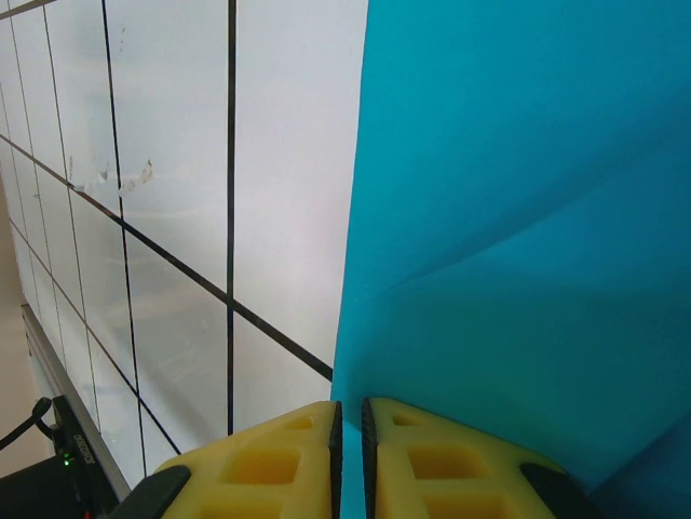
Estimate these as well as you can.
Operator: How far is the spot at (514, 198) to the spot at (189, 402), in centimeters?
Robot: 16.5 centimeters
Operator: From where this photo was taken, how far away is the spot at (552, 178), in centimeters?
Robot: 5.8 centimeters
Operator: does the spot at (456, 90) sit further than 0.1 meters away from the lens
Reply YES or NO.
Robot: NO
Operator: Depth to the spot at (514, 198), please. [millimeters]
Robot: 62 millimeters
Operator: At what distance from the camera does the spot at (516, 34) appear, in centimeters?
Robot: 5.8 centimeters
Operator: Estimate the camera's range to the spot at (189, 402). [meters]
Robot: 0.181 meters
